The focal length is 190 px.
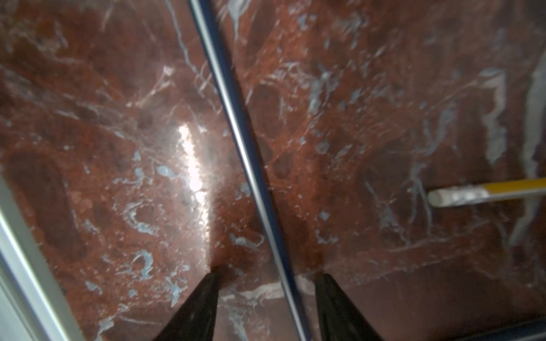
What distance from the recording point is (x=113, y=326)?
4.13 inches

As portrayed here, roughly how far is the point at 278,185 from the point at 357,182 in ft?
0.114

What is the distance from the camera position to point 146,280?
0.097m

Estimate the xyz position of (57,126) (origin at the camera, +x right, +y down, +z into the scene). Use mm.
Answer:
(-85, -17, 78)

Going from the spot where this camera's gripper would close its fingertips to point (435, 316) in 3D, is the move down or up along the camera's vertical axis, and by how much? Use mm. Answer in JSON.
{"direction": "down", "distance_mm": 23}

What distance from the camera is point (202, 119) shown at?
7.7cm

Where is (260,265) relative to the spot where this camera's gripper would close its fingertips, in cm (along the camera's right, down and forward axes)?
(-0.4, -0.7, 0.0)

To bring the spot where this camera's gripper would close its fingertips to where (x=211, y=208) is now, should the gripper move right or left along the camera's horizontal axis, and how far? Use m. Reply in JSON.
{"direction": "left", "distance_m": 0.026}

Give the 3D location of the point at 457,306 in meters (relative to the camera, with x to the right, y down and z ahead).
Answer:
(0.103, 0.068, 0.103)

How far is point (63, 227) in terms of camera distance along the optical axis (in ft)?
0.293

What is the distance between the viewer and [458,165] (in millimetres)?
83

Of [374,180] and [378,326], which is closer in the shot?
[374,180]

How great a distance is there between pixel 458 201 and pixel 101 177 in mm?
153

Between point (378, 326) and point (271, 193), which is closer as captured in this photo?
point (271, 193)

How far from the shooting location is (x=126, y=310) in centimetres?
10.2

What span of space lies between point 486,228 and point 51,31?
0.198 metres

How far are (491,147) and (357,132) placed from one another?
58mm

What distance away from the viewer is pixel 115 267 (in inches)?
3.74

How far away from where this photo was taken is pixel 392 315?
0.104 metres

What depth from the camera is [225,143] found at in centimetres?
8.0

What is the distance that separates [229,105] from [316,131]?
36mm

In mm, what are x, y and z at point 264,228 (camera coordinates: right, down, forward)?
(-1, 25, 90)

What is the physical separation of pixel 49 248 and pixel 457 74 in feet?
0.629

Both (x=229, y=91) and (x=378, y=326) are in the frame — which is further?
(x=378, y=326)

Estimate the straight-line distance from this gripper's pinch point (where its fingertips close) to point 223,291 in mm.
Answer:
24
